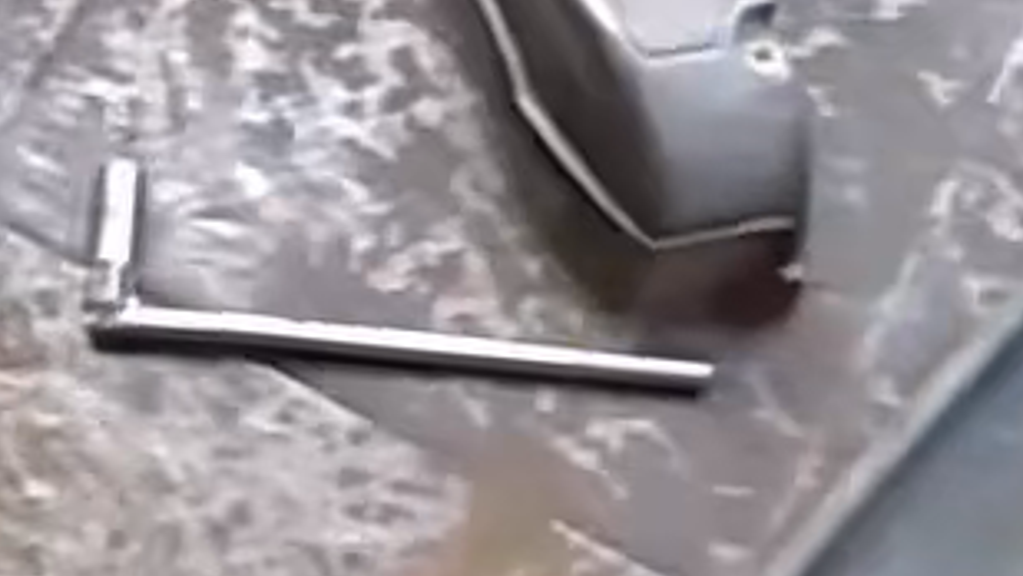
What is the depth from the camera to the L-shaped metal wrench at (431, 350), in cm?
70.1
